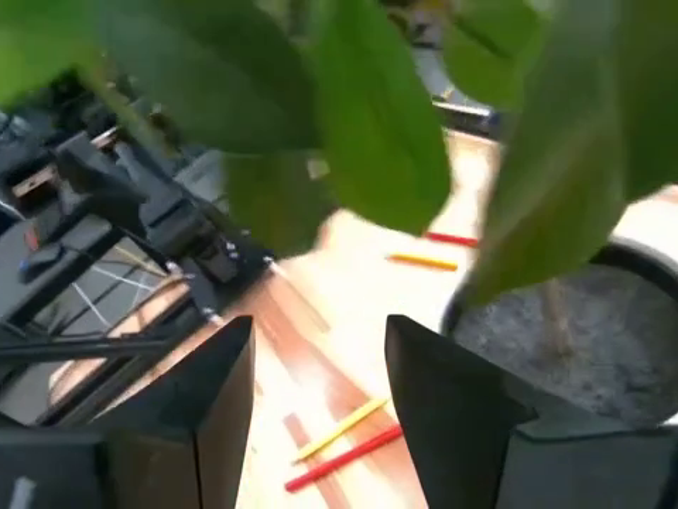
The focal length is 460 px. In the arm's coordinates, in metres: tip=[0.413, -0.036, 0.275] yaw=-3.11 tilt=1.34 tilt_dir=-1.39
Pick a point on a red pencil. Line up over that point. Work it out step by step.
Red pencil: at (382, 439)
Going straight down, the gripper lands at: (326, 333)
Error right in the image ≈ -0.087 m (measured parallel to the ground, though from here the point appears right of the landing spot)
Error up in the image ≈ 0.142 m (measured parallel to the ground, though from here the point appears below the landing spot)
Image right, in the arm's axes = (cos(yaw), sin(yaw)) = (cos(-3.11), sin(-3.11)) = (-1.000, -0.032)
Image up, in the arm's axes = (-sin(yaw), cos(yaw)) = (0.032, -1.000)
Move = error right × image right + error up × image up = -0.087 × (-1.000, -0.032) + 0.142 × (0.032, -1.000) = (0.092, -0.139) m
Target = tip + move = (0.413, -0.036) + (0.092, -0.139) = (0.505, -0.175) m
Distance to move = √(0.092² + (-0.139)²) = 0.167 m
Already lined up (within 0.02 m)? 0.167 ≥ 0.02, so no
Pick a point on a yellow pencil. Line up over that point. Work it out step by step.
Yellow pencil: at (376, 403)
Going straight down, the gripper lands at: (326, 333)
Error right in the image ≈ -0.085 m (measured parallel to the ground, though from here the point appears right of the landing spot)
Error up in the image ≈ 0.177 m (measured parallel to the ground, though from here the point appears below the landing spot)
Image right, in the arm's axes = (cos(yaw), sin(yaw)) = (cos(-3.11), sin(-3.11)) = (-1.000, -0.032)
Image up, in the arm's axes = (-sin(yaw), cos(yaw)) = (0.032, -1.000)
Move = error right × image right + error up × image up = -0.085 × (-1.000, -0.032) + 0.177 × (0.032, -1.000) = (0.091, -0.174) m
Target = tip + move = (0.413, -0.036) + (0.091, -0.174) = (0.504, -0.210) m
Distance to move = √(0.091² + (-0.174)²) = 0.196 m
Already lined up (within 0.02 m)? 0.196 ≥ 0.02, so no
